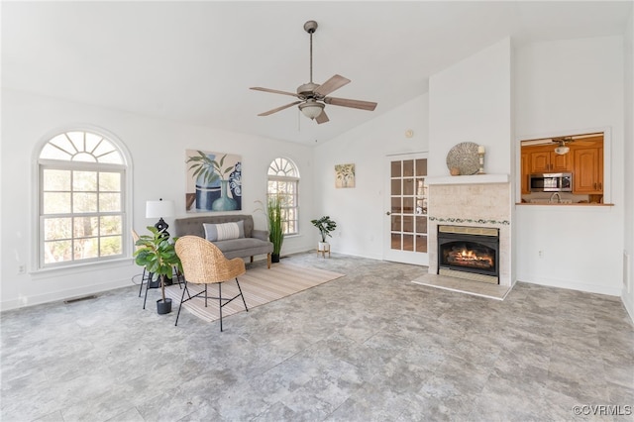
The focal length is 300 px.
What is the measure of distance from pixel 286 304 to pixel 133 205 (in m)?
2.84

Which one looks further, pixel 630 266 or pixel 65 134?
pixel 65 134

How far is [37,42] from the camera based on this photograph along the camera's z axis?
2.84 m

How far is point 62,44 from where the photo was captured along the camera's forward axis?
9.55 ft

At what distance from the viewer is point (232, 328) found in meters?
2.96

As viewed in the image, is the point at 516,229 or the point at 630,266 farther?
the point at 516,229

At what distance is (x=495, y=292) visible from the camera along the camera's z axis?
3.89m

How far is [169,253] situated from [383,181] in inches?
169

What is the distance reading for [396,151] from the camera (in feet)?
19.3

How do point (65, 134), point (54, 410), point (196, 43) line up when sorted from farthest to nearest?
point (65, 134), point (196, 43), point (54, 410)

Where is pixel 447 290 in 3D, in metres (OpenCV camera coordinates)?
(1.80, 1.10, 4.08)

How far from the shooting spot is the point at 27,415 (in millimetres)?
1782

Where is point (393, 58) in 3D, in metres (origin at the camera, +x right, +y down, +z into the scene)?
(1.08, -2.15, 4.17)

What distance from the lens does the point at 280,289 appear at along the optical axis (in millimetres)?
4195

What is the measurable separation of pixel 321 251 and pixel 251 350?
13.3 feet

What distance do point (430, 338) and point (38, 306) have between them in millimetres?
4534

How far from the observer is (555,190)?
569cm

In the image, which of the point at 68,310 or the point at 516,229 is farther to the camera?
the point at 516,229

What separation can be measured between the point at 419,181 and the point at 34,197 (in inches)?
229

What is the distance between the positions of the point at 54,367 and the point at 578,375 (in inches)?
154

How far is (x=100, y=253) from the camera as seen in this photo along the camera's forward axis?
4258 mm

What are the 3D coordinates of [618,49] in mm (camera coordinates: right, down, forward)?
(3865, -2075, 3785)

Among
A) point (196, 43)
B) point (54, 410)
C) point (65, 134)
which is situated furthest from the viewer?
point (65, 134)
